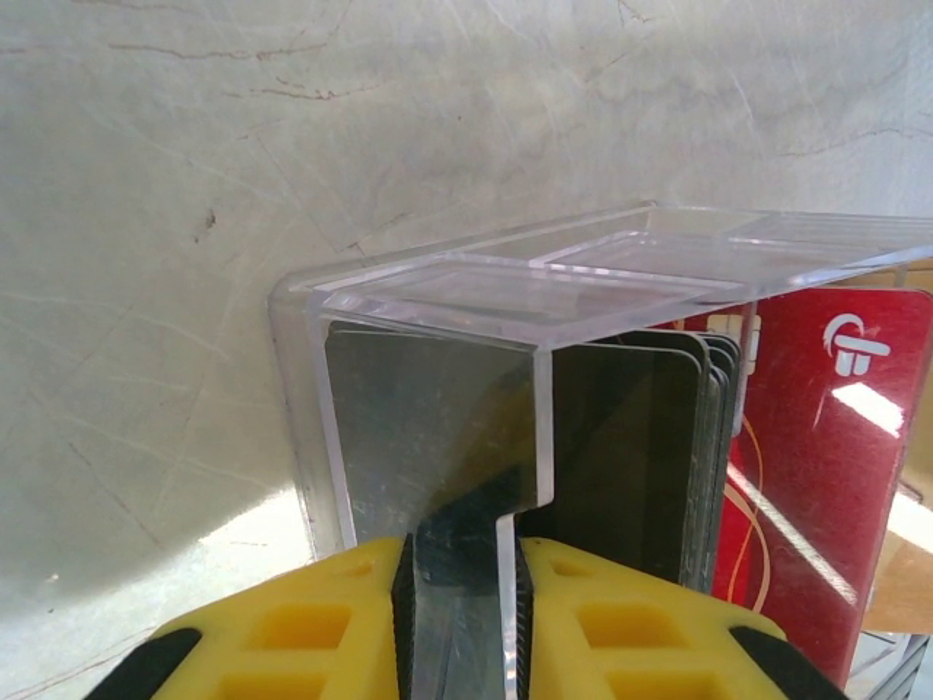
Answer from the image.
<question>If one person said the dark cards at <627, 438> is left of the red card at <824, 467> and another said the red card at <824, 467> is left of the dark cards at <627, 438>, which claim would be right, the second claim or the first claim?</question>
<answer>the first claim</answer>
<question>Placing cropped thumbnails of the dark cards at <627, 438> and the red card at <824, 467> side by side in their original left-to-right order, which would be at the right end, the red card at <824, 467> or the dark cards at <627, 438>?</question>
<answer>the red card</answer>
